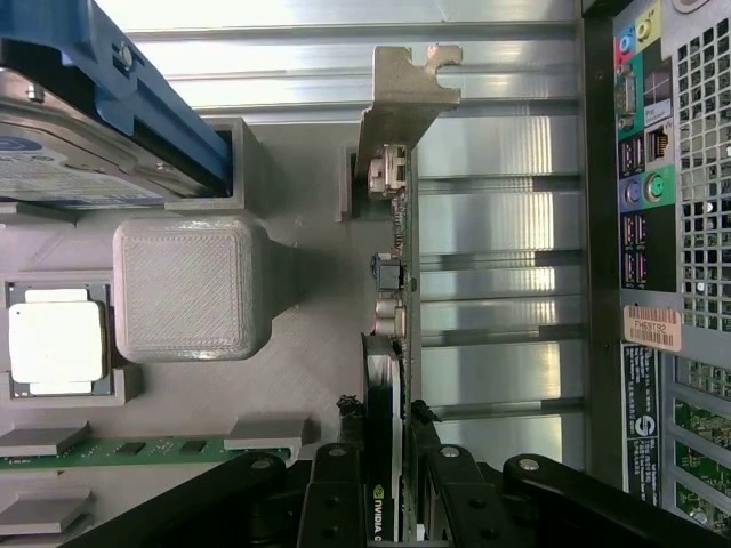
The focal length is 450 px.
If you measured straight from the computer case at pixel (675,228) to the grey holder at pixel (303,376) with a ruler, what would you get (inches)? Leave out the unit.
7.2
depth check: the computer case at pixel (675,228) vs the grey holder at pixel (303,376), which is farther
grey holder
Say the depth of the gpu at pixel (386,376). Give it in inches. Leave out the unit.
5.4
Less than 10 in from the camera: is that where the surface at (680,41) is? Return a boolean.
true
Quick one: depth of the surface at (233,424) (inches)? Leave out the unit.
9.0
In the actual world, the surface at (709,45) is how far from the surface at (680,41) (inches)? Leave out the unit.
0.6
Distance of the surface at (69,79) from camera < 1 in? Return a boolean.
false
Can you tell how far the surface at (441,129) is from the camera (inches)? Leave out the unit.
9.2
